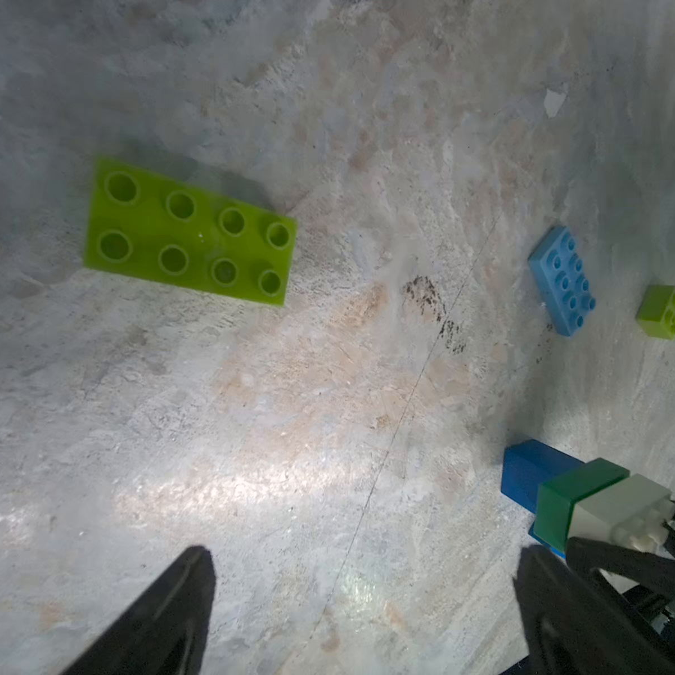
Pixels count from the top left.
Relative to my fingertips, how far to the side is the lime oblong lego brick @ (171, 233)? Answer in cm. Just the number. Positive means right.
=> -6.4
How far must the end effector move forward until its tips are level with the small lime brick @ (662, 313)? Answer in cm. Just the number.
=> 22.0
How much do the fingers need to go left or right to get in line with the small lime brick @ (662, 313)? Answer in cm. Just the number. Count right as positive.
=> 23.9
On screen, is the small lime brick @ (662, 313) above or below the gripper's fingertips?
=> above
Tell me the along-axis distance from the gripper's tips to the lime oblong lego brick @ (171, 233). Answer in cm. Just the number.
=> 6.4
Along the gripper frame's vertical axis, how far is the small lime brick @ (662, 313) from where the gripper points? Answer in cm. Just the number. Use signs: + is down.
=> 2.8
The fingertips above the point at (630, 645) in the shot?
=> yes
